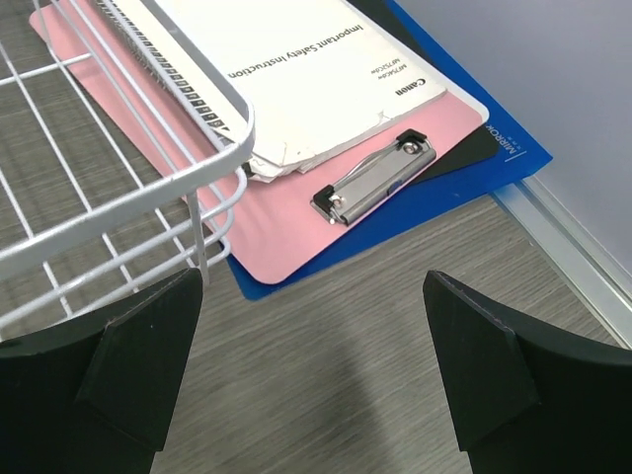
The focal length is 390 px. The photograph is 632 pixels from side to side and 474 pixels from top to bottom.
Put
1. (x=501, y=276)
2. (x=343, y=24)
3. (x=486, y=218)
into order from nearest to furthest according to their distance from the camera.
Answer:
(x=501, y=276) → (x=486, y=218) → (x=343, y=24)

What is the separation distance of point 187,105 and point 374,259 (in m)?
0.157

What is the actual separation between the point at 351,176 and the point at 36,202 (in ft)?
0.647

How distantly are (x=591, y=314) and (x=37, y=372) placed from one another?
0.903ft

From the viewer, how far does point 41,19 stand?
299mm

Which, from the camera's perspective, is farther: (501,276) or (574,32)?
(574,32)

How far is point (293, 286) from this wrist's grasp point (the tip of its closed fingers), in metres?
0.076

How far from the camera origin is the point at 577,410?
0.062 metres

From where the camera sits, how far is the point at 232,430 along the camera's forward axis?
18.3cm

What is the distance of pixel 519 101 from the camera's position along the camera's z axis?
0.320 metres

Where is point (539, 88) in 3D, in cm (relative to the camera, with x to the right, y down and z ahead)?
(17.6, -11.7, 30.3)

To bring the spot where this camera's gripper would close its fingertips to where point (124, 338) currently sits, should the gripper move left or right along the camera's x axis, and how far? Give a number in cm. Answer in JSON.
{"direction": "left", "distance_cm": 4.4}

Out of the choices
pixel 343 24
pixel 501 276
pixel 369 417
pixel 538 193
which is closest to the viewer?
pixel 369 417

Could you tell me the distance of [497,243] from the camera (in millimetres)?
253

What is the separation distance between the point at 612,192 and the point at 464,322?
24.2cm

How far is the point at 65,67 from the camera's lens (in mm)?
295

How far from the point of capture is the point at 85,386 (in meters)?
0.078

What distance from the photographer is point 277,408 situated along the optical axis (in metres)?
0.190

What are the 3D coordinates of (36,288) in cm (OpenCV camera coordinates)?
(-15.3, 2.8, 20.7)

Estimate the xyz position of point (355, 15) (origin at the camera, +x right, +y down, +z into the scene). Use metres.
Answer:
(0.033, -0.196, 0.340)

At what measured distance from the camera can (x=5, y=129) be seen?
261mm

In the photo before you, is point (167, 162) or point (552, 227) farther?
point (552, 227)

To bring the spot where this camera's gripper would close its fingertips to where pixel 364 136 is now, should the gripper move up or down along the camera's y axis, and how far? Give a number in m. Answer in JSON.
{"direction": "up", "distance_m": 0.087}

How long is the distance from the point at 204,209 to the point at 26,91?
0.168 m

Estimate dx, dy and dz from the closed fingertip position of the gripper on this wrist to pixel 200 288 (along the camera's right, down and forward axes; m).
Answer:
(-0.044, 0.003, 0.006)

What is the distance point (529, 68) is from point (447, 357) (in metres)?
0.282

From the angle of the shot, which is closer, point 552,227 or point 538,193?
point 552,227
